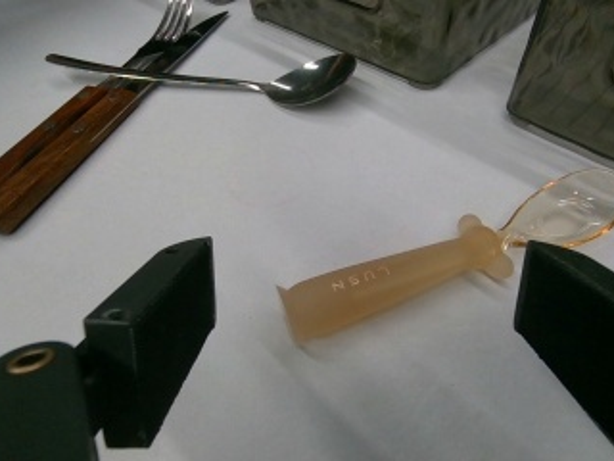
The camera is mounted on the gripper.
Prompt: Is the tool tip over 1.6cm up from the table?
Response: Yes

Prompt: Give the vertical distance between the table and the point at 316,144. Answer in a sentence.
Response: Relative to the table, the height of the point at 316,144 is 0cm.

